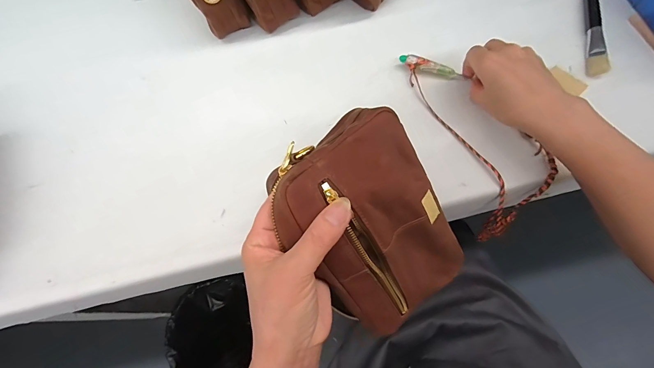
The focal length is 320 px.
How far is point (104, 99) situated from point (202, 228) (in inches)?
9.38

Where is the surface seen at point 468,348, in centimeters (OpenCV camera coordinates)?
(19.5, 22.8, 44.4)

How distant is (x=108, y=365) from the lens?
1.659 m

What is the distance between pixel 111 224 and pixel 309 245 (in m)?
0.269

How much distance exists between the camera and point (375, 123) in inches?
9.40

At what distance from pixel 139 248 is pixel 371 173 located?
269mm

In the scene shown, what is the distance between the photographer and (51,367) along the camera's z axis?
1.520 meters

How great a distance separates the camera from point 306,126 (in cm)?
38.7

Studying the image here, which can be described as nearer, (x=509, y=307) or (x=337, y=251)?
(x=337, y=251)

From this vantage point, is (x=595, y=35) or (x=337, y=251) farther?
(x=595, y=35)

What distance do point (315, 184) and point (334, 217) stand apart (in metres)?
0.027

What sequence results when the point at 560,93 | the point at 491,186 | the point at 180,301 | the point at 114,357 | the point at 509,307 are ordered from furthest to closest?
the point at 114,357
the point at 180,301
the point at 509,307
the point at 491,186
the point at 560,93

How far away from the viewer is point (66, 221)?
1.175 ft

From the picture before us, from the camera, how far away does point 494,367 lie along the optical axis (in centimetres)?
42.7

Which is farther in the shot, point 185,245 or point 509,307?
point 509,307

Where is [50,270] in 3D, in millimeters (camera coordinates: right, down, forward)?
(-292, 91, 339)

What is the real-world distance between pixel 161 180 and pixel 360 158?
0.264 meters

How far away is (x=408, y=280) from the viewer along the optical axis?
0.280 meters

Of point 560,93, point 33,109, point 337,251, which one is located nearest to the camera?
point 337,251

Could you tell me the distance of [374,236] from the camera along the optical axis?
24.3cm

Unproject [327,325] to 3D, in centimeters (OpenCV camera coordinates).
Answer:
(0.0, 10.5, 23.9)

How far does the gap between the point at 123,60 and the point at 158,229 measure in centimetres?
26.9

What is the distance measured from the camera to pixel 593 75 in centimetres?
40.5
